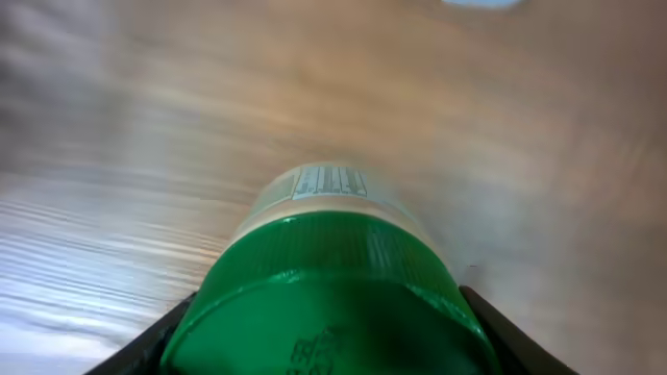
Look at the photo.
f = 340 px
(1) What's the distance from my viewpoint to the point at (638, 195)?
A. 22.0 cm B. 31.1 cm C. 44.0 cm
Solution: C. 44.0 cm
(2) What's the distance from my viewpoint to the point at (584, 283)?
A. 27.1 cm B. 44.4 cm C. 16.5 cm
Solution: B. 44.4 cm
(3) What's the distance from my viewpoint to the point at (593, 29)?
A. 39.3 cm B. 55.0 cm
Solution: A. 39.3 cm
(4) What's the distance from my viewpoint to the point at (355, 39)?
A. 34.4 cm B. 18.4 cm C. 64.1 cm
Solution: A. 34.4 cm
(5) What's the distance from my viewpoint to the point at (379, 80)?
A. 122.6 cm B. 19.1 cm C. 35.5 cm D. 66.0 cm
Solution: C. 35.5 cm
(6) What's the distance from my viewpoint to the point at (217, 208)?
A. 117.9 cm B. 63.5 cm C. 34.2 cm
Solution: C. 34.2 cm
